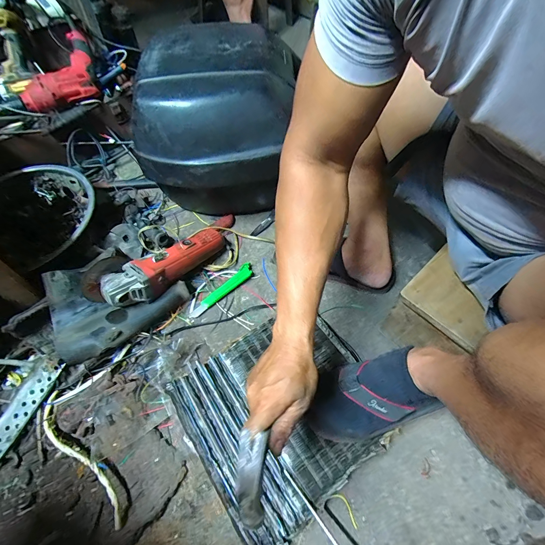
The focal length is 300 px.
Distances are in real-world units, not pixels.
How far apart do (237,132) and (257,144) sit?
44 millimetres

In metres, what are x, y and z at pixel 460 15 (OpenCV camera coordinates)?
(0.116, -0.160, 0.188)

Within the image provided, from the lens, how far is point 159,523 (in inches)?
17.46

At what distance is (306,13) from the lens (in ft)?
4.92

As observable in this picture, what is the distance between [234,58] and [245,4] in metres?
0.93

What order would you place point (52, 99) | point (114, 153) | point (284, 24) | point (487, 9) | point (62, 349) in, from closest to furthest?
point (487, 9)
point (62, 349)
point (52, 99)
point (114, 153)
point (284, 24)

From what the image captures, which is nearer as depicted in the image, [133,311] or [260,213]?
[133,311]

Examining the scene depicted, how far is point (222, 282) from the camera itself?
668 millimetres

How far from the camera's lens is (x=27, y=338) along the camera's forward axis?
544 mm

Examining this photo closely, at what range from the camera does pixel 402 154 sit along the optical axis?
0.48 metres

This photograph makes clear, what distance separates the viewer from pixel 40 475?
18.19 inches

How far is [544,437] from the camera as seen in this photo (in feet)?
0.58

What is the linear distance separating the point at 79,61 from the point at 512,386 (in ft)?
3.61

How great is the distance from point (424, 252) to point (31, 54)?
1.12 meters

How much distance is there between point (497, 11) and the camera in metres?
0.18

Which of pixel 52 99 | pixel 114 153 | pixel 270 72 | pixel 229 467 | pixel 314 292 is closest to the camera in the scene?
pixel 314 292

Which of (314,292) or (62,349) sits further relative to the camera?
(62,349)

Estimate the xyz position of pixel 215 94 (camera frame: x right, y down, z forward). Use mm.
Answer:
(-101, -316, 535)

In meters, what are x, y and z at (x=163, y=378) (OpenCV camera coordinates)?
(-0.195, 0.190, 0.544)

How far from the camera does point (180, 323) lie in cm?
61.2

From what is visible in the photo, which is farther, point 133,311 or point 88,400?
point 133,311

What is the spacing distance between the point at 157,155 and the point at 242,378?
0.45 metres

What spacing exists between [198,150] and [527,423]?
57.8 cm
